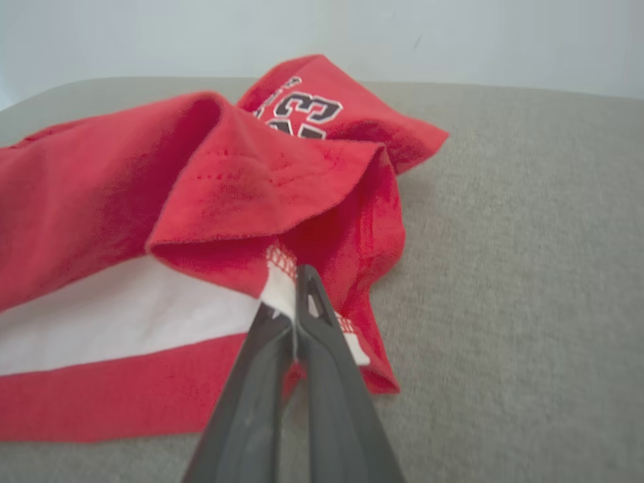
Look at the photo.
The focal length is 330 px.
Q1. Is the spot at (444, 294) in front of the spot at (524, 149), as seen from the camera?
[A] No
[B] Yes
A1. [B] Yes

Q2. Can you tell how much farther the camera is from the spot at (631, 113) than from the spot at (507, 180)?
[A] 0.063 meters
[B] 0.123 meters
A2. [A] 0.063 meters

Q3. In terms of distance from the camera, does the spot at (606, 37) exceed the spot at (455, 237)?
[A] Yes
[B] No
A3. [A] Yes

